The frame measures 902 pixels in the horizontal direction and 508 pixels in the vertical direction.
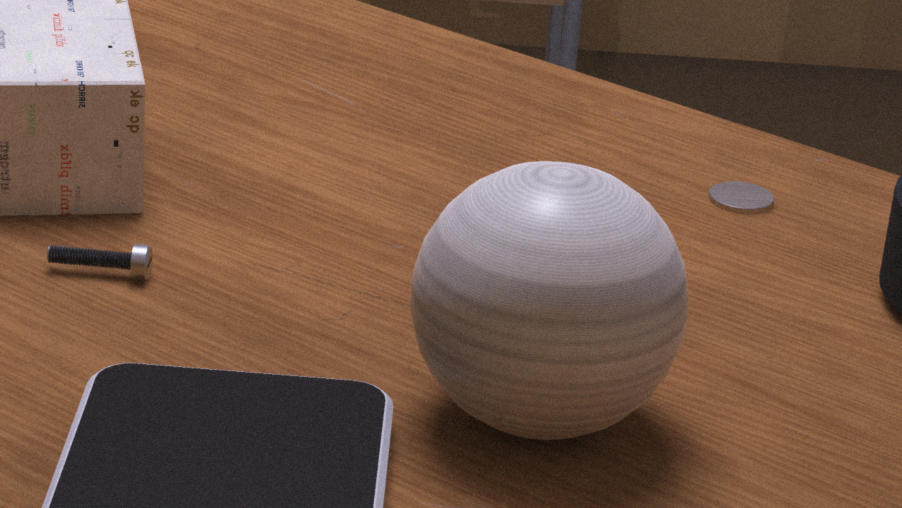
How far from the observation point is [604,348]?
492mm

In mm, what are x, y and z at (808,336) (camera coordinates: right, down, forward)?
(95, 22, 586)

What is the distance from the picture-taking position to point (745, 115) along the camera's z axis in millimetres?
2743

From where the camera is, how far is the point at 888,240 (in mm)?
602

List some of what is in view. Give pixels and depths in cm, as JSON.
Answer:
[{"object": "coin", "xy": [740, 197], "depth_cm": 66.0}, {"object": "bolt", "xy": [106, 259], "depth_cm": 58.4}]

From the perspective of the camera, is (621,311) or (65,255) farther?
(65,255)

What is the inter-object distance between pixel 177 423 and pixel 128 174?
5.08 inches

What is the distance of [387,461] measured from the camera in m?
0.501

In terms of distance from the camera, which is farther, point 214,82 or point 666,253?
point 214,82

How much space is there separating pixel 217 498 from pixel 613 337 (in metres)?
0.094

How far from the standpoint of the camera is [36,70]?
23.91 inches

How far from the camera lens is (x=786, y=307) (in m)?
0.601

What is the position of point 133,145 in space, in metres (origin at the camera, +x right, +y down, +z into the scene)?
(-0.088, -0.030, 0.613)

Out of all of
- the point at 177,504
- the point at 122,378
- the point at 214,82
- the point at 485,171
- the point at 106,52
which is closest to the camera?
the point at 177,504

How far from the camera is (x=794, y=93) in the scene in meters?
2.823

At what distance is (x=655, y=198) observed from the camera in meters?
0.660

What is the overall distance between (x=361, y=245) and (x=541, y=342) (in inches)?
5.34

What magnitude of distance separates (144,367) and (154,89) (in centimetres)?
19.8
